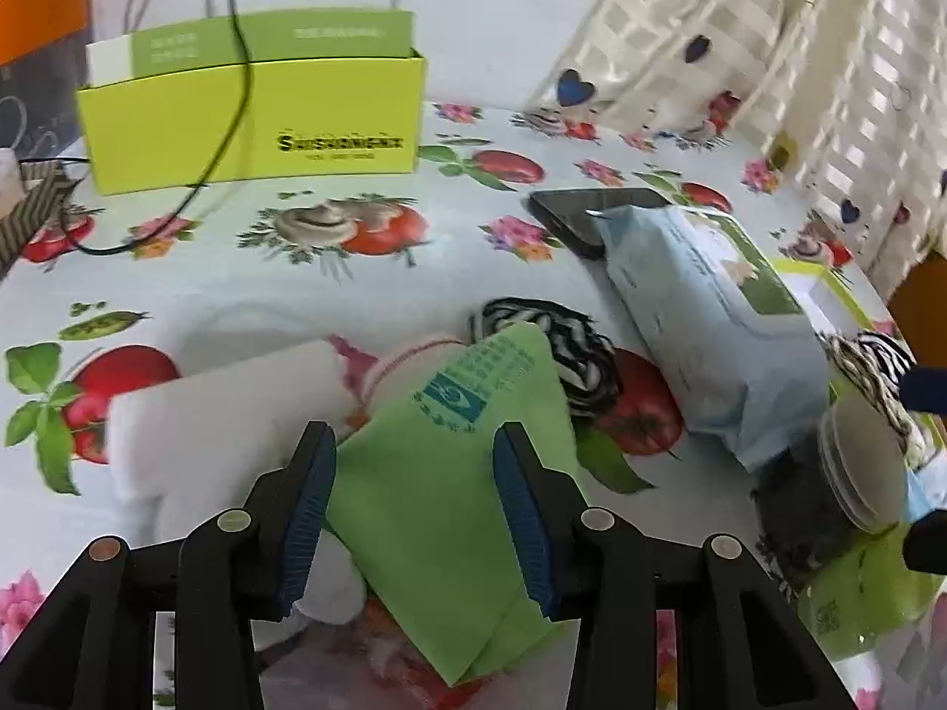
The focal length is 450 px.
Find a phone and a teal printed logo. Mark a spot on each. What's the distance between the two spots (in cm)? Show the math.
Phone: pixel (561, 211), depth ~ 30.7 cm
Teal printed logo: pixel (447, 392), depth ~ 13.1 cm
Offset in the image plane ~ 14.1 cm
Depth offset = 30.7 - 13.1 = 17.6 cm
Total distance = sqrt(offset in the image plane**2 + depth offset**2) = sqrt(14.1**2 + 17.6**2) = 22.6 cm
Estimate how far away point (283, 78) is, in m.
0.272
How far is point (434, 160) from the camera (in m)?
0.375
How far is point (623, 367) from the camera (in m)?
0.217
